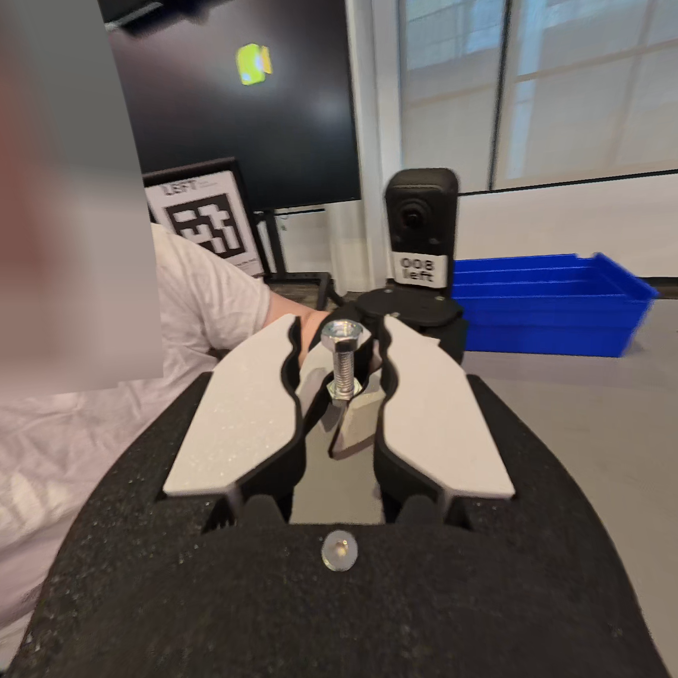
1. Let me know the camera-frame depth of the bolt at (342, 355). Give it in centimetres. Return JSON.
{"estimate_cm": 13.5}
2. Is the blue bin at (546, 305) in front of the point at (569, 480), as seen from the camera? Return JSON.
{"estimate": false}
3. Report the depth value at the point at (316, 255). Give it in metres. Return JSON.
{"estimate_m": 3.213}
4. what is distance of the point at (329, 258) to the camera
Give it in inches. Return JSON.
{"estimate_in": 124.7}
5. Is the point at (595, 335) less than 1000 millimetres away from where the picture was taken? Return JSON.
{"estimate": true}
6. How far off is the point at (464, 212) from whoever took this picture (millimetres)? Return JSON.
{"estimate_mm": 2545}
